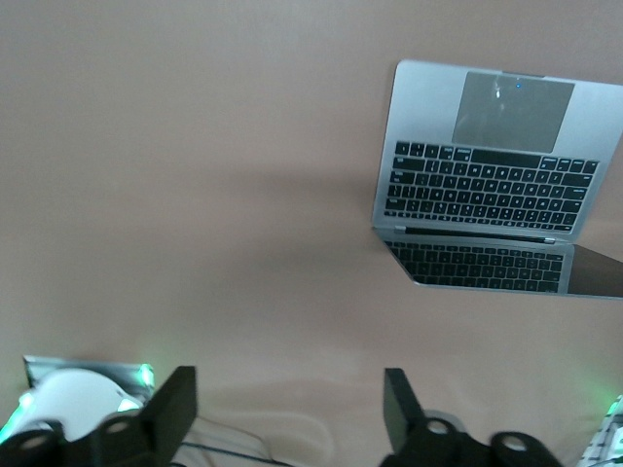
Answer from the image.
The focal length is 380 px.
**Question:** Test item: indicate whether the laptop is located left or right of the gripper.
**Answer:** right

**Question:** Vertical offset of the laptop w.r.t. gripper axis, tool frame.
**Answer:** 5.4 inches up

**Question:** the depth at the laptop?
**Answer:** 19.1 inches

